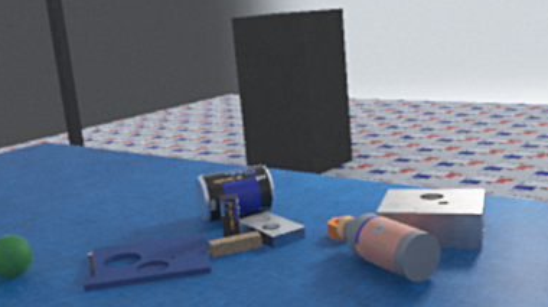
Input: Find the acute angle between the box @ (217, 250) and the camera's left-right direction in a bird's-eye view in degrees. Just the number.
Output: 20
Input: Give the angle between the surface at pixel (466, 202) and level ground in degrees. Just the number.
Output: 0
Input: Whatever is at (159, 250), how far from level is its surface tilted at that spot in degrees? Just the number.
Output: 0
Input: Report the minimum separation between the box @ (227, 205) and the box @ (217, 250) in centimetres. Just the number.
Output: 2
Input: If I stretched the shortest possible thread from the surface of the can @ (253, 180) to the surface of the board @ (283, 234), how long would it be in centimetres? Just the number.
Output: 3
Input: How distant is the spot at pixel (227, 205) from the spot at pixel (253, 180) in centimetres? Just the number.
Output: 11
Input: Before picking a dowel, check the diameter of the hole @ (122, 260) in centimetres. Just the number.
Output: 5
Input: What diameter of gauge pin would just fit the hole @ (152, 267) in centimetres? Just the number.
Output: 4
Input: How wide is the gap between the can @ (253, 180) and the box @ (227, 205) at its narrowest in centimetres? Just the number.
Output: 5
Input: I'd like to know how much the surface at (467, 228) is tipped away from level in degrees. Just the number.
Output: 90
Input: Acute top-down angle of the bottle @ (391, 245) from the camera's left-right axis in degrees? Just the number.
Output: 60
